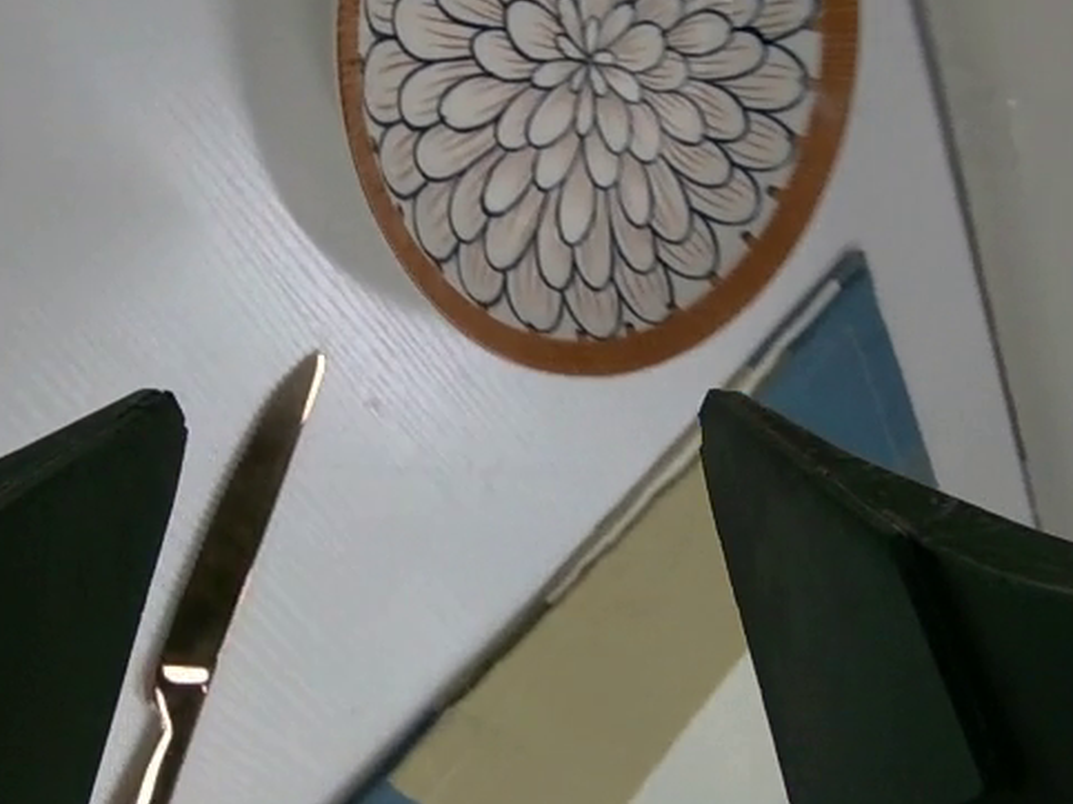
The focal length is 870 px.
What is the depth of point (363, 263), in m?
0.273
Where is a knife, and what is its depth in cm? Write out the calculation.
Location: (216, 580)
Edge pixels: (187, 582), (239, 601)
Span in the image = sqrt((239 - 187)^2 + (601 - 582)^2) = 55 px
Physical span ≈ 1.8 cm
Depth = focal length * physical span / span in the image = 870 * 1.8 / 55 = 28.5 cm
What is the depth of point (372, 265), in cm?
27.5
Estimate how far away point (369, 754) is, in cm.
31.8
